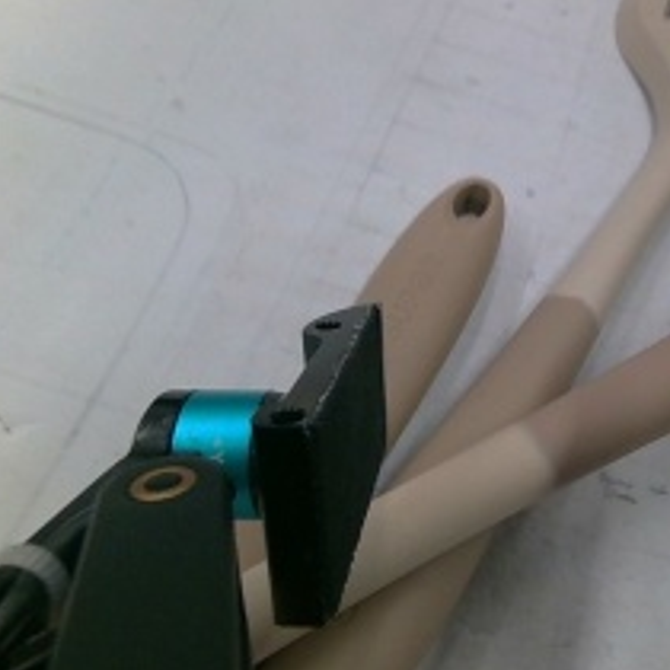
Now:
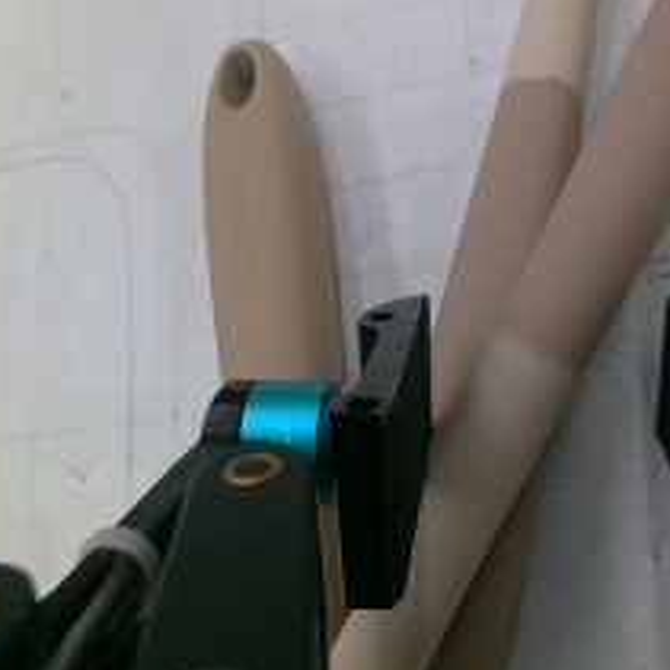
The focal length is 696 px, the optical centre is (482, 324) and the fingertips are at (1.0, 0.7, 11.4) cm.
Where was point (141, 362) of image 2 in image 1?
[135, 351]
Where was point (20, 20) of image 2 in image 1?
[165, 27]
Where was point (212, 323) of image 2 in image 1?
[225, 353]
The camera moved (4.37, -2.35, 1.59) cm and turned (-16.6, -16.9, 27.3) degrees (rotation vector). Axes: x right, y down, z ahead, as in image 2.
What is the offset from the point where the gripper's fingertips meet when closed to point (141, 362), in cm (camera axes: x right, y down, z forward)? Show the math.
In image 1: (135, 351)
Lens distortion: small
With the camera's turn undone = (135, 351) rotated by (16.6, 16.9, -27.3) degrees = (358, 258)
Shift in x = 358 - 141 = 217 px
Pixels from centre = 358 - 482 = -124 px
Depth = (focal length * move right - pixels from centre * move ahead) / shift = (696 * 4.37 - (-124) * 1.59) / 217 = (3041.52 - (-197.16)) / 217 = 3238.68 / 217 = 14.9 cm
Right of the camera = (x - centre x) * depth / focal length = (141 - 482) * 14.9 / 696 = -7.3 cm
Down from the camera = (y - centre y) * depth / focal length = (362 - 324) * 14.9 / 696 = 0.8 cm
From the fingertips = (right, down, depth) - fingertips = (-7.3, 0.8, 14.9) - (1.0, 0.7, 11.4) = (-8.3, 0.1, 3.5) cm
Between the fingers? no
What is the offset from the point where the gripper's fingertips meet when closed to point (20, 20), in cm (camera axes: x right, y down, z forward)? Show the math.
In image 1: (165, 27)
Lens distortion: small
With the camera's turn undone = (165, 27) rotated by (16.6, 16.9, -27.3) degrees = (210, -41)
Shift in x = 210 - 20 = 190 px
Pixels from centre = 210 - 482 = -272 px
Depth = (focal length * move right - pixels from centre * move ahead) / shift = (696 * 4.37 - (-272) * 1.59) / 190 = (3041.52 - (-432.48)) / 190 = 3474 / 190 = 18.3 cm
Right of the camera: about -12.3 cm
Down from the camera: about -8.1 cm
From the fingertips = (right, down, depth) - fingertips = (-12.3, -8.1, 18.3) - (1.0, 0.7, 11.4) = (-13.3, -8.8, 6.9) cm
Between the fingers? no
